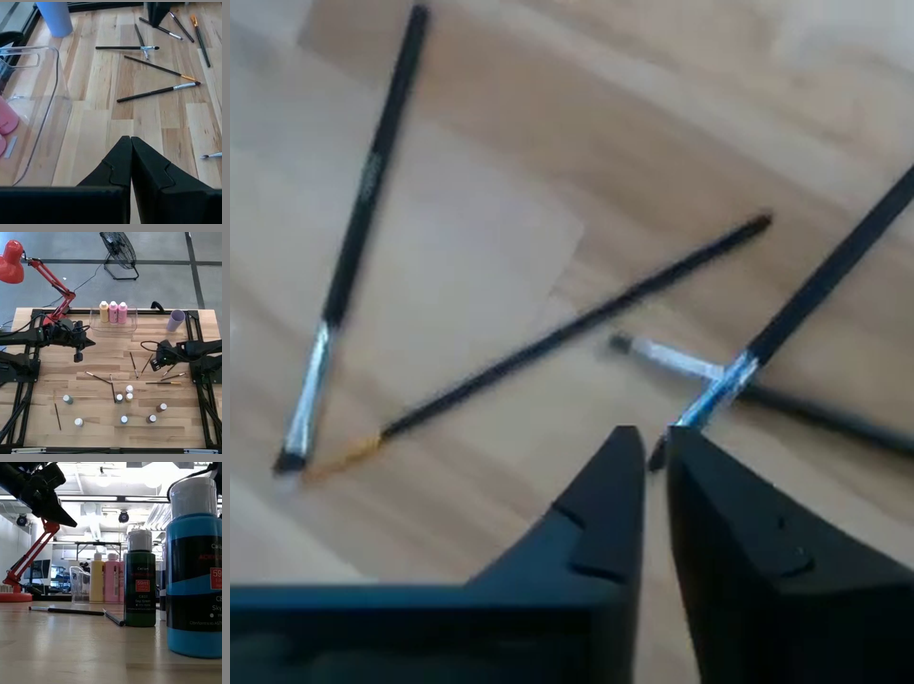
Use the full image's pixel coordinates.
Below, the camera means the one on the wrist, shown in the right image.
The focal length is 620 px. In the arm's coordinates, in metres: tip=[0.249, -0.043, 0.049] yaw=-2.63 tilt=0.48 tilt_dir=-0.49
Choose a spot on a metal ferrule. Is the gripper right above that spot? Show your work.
Metal ferrule: pixel (715, 386)
Spot straight below the gripper: (700, 418)
Offset right in the image ≈ 0.004 m
Offset up in the image ≈ 0.009 m
Image right, in the arm's axes = (cos(yaw), sin(yaw)) = (cos(-2.63), sin(-2.63)) = (-0.872, -0.490)
Image up, in the arm's axes = (-sin(yaw), cos(yaw)) = (0.490, -0.872)
Move = offset right · image right + offset up · image up = 0.004 · (-0.872, -0.490) + 0.009 · (0.490, -0.872) = (0.001, -0.010) m
Goal = tip + move = (0.249, -0.043) + (0.001, -0.010) = (0.250, -0.053) m
Length of the move = √(0.001² + (-0.010)²) = 0.010 m
Lined up (within 0.02 m)? 0.010 < 0.02, so yes
